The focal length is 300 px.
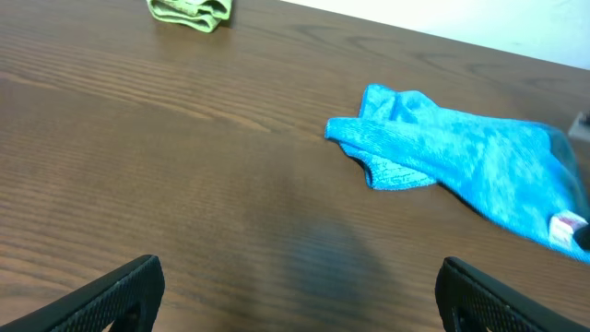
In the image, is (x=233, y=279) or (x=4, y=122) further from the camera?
(x=4, y=122)

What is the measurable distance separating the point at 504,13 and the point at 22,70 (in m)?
0.722

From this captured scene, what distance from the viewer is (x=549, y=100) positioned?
0.472 meters

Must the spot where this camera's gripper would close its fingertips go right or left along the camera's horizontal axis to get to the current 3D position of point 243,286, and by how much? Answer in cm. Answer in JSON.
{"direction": "left", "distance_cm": 3.7}

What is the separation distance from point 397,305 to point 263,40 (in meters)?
0.381

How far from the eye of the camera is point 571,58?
1.909ft

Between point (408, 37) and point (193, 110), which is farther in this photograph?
point (408, 37)

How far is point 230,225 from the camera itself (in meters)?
0.238

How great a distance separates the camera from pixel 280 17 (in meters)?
0.497

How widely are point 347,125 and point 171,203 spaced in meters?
0.186

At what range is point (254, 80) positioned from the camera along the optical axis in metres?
0.368

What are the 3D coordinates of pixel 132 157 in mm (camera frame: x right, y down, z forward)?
(-146, -8, 264)

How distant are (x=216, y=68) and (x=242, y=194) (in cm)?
19.0

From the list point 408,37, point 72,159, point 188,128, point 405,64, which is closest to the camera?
point 72,159

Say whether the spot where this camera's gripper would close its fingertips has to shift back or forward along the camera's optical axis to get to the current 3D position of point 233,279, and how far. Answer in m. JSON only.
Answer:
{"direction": "forward", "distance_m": 0.117}

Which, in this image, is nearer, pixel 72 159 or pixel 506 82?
pixel 72 159

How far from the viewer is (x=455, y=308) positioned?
0.277ft

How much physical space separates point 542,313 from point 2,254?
0.283 m

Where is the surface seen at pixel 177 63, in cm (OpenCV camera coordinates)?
(-14.7, -12.7, 36.5)

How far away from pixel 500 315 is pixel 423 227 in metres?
0.214

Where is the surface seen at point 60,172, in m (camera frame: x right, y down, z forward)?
(-0.194, 0.005, 0.242)

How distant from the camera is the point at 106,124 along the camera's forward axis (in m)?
0.284

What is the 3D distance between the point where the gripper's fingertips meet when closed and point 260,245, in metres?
0.142

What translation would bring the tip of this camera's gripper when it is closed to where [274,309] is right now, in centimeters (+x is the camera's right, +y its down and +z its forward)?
(-1.5, 6.4, 10.8)

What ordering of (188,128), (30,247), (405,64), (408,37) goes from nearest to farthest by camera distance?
(30,247) → (188,128) → (405,64) → (408,37)

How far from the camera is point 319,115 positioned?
0.345 m

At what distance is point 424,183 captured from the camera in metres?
0.301
